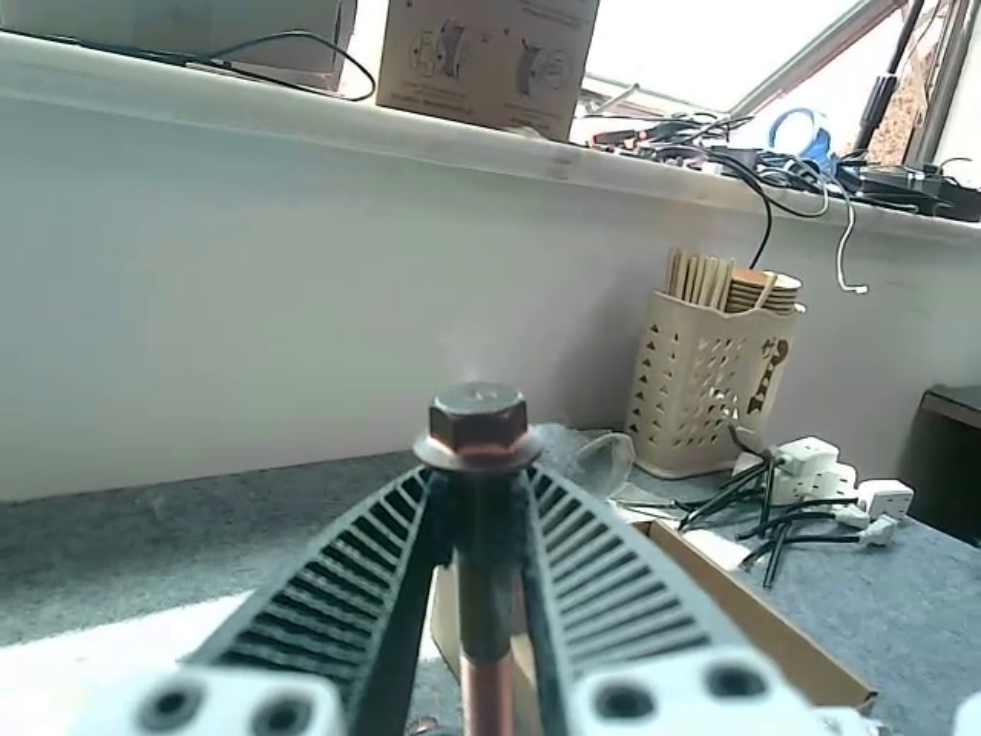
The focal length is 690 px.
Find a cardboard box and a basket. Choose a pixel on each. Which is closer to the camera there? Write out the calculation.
Cardboard box: pixel (501, 62), depth ≈ 53.5 cm
Basket: pixel (710, 367), depth ≈ 60.1 cm
Compare the depths: 53.5 < 60.1
Answer: cardboard box
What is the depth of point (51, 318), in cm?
40.6
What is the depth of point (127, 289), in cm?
42.3
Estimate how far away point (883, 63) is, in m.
1.18
